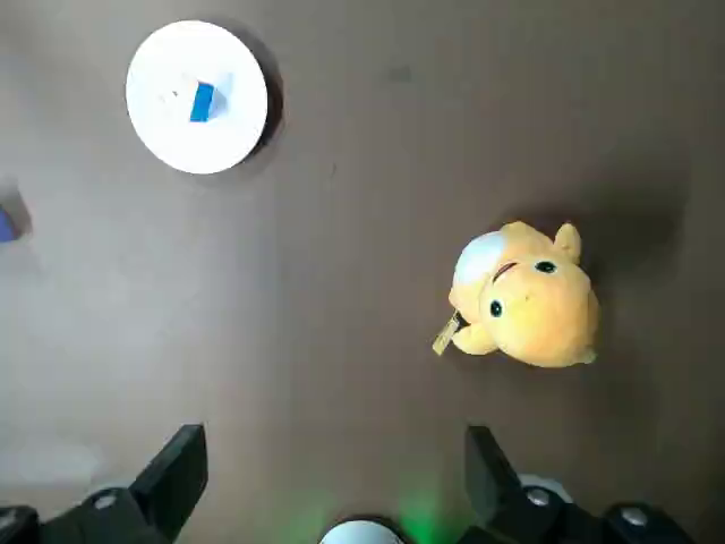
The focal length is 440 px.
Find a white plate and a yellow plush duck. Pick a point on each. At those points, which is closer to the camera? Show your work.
White plate: at (171, 136), depth ~ 57.9 cm
Yellow plush duck: at (523, 297), depth ~ 40.3 cm
Compare the depths: 40.3 < 57.9
Answer: yellow plush duck
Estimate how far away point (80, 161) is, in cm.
60.3
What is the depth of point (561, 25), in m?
0.534
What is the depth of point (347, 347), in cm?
64.8
